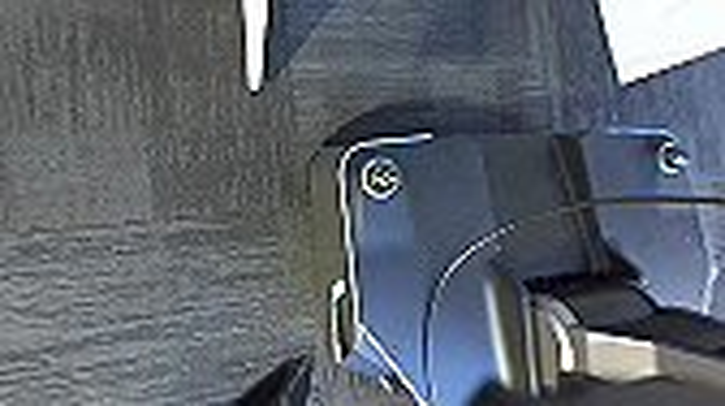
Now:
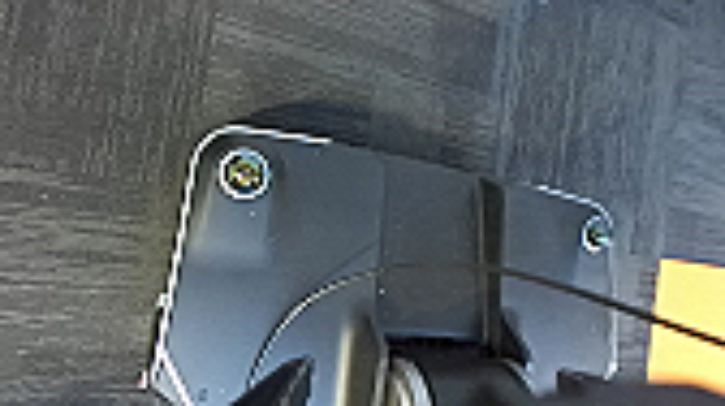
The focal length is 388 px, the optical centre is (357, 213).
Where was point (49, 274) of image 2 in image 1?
[220, 298]
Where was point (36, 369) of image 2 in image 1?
[228, 374]
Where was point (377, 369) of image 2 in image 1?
[522, 305]
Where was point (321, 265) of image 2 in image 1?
[453, 236]
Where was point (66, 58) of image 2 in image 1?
[191, 123]
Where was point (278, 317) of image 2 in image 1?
[433, 282]
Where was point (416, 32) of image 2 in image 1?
[453, 21]
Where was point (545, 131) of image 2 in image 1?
[591, 77]
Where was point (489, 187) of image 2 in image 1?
[563, 141]
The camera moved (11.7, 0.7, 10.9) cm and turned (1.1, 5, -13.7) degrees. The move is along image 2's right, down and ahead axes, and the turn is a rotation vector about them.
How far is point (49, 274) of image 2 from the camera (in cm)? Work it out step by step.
In image 1: (220, 298)
Lens distortion: small
Without the rotation = (220, 298) rotated by (-1.1, -5, 13.7) degrees = (162, 269)
Parallax in x = 162 − 49 = 113 px
Pixels from centre = 162 − 357 = -195 px
Depth = (focal length × move right − pixels from centre × move ahead) ÷ parallax = (388 × 11.7 − (-195) × 10.9) ÷ 113 = (4539.6 − (-2125.5)) ÷ 113 = 6665.1 ÷ 113 = 59.0 cm
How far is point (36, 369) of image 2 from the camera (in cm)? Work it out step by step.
In image 1: (228, 374)
Lens distortion: small
Without the rotation = (228, 374) rotated by (-1.1, -5, 13.7) degrees = (151, 348)
Parallax in x = 151 − 36 = 115 px
Pixels from centre = 151 − 357 = -206 px
Depth = (focal length × move right − pixels from centre × move ahead) ÷ parallax = (388 × 11.7 − (-206) × 10.9) ÷ 115 = (4539.6 − (-2245.4)) ÷ 115 = 6785 ÷ 115 = 59.0 cm
